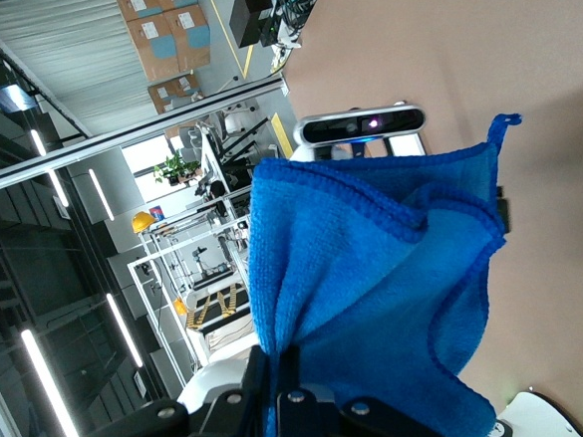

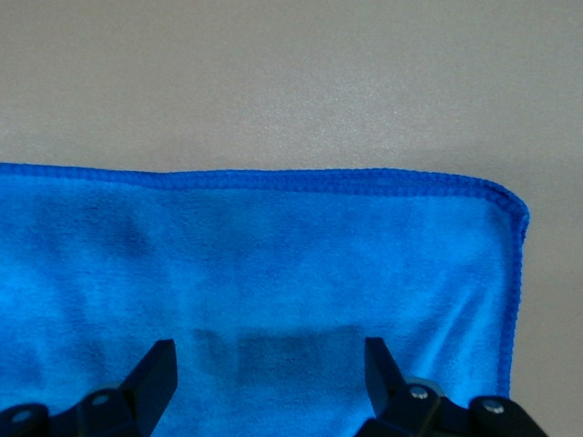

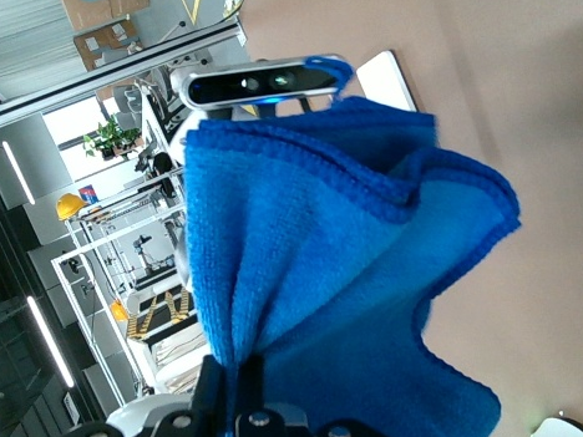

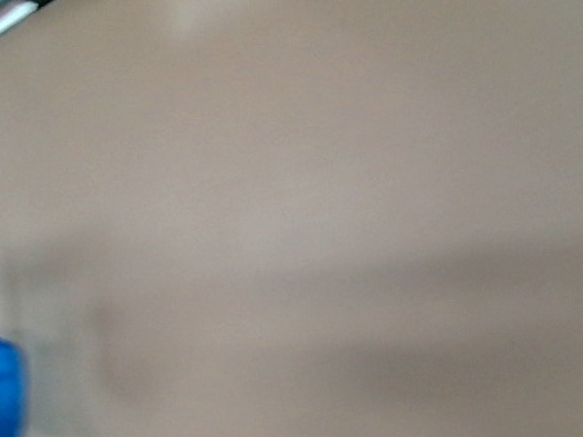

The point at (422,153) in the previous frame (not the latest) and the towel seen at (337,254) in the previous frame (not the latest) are 42 mm apart.
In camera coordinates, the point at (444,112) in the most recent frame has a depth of 384 mm.
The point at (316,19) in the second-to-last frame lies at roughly 911 mm from the camera.
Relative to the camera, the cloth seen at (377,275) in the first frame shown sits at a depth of 149 mm.
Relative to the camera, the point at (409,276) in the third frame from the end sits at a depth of 158 mm.
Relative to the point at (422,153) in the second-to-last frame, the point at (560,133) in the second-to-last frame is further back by 390 mm.
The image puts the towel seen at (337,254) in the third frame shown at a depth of 154 mm.
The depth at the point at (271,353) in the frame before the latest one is 163 mm.
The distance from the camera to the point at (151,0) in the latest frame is 560 mm.
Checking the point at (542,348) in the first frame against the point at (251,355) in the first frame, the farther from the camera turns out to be the point at (542,348) in the first frame.
